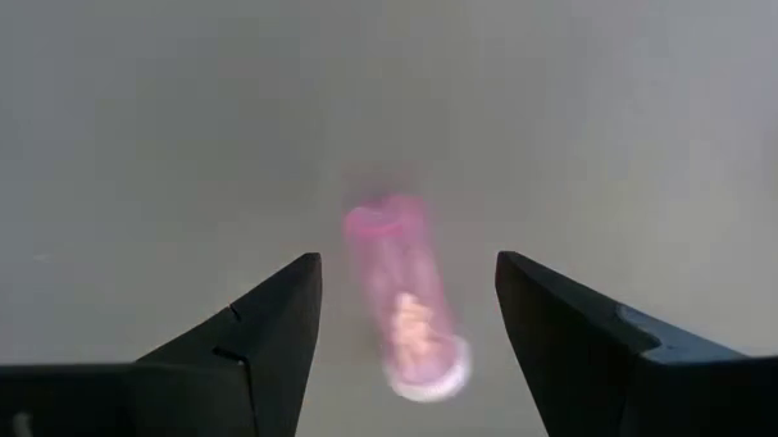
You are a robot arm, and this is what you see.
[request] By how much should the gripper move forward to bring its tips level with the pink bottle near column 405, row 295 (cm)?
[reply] 1.6 cm forward.
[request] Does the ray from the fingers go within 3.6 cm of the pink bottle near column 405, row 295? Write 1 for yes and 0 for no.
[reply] 1
